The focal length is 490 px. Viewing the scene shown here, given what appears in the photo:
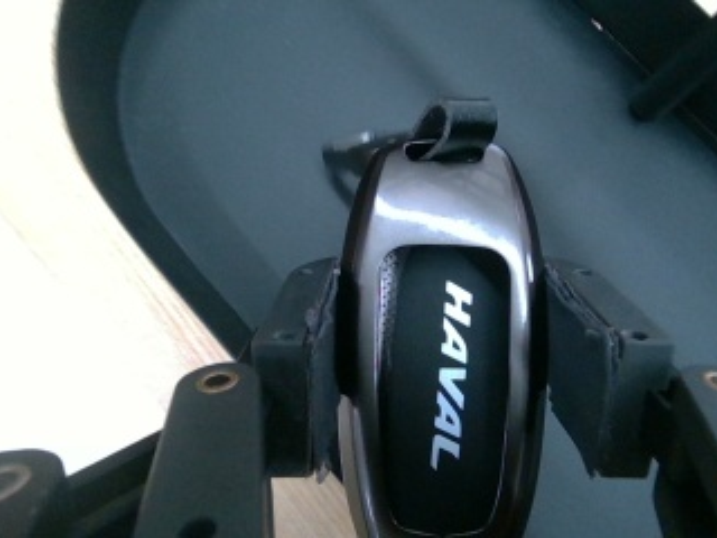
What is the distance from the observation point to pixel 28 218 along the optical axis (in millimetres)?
166

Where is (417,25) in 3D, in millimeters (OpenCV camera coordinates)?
(20, -82, 162)

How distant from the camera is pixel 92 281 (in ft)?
0.528

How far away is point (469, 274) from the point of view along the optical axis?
0.284 ft

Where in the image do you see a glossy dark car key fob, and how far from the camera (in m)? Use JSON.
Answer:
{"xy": [440, 346], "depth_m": 0.086}

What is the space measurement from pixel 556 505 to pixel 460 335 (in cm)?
8.8

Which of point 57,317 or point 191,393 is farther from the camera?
point 57,317

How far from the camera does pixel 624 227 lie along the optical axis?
0.146 m

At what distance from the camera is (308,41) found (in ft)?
0.540

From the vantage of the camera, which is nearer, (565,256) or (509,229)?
(509,229)

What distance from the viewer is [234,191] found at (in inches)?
6.30

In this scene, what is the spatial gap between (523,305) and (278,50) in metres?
0.126

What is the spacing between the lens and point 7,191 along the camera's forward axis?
0.549ft

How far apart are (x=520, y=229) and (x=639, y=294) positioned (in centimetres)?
8.0

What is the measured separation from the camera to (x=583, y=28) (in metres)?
0.156

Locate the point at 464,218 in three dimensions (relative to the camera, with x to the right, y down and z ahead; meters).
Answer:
(0.020, -0.009, 0.089)

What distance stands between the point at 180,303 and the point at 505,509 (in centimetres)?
11.4

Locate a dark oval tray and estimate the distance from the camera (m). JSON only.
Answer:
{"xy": [213, 144], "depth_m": 0.163}

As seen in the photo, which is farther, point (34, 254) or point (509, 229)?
point (34, 254)
